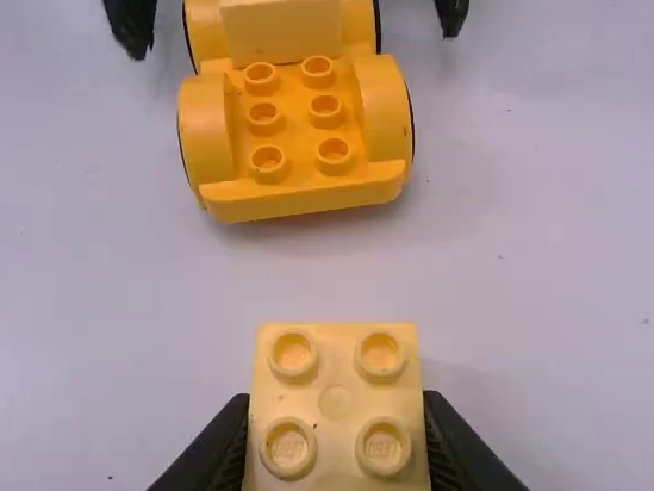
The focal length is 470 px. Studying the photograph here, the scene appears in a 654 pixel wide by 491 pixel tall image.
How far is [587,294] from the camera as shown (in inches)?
4.54

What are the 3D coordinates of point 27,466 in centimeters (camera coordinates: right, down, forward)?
(-6.4, 4.8, 10.1)

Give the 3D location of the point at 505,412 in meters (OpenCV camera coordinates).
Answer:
(0.040, 0.037, 0.102)

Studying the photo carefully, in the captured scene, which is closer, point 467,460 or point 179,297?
point 467,460

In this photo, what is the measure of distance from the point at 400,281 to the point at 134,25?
10.8cm

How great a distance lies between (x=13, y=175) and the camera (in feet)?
0.48

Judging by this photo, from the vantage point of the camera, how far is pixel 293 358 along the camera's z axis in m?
0.09

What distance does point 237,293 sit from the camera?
12.0 centimetres

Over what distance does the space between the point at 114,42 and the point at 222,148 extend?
0.343 ft

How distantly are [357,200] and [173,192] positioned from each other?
0.06m

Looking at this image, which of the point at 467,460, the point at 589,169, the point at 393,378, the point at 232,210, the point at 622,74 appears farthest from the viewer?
the point at 622,74

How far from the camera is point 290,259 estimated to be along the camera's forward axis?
0.12 m

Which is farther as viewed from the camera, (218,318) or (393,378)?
(218,318)

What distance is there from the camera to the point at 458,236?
0.414 ft

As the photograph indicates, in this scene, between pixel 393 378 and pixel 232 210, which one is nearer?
pixel 393 378

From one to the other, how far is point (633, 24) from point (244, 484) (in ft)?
0.66

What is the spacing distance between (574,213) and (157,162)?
12.4cm

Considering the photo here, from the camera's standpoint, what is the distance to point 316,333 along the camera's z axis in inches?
3.60

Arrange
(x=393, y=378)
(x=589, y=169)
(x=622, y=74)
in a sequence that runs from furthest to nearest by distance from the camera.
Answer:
1. (x=622, y=74)
2. (x=589, y=169)
3. (x=393, y=378)

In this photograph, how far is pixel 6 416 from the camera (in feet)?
0.35

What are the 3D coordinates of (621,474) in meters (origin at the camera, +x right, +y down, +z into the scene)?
(0.061, 0.047, 0.094)

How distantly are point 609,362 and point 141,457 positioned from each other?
0.353 feet

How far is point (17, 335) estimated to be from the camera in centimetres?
11.7
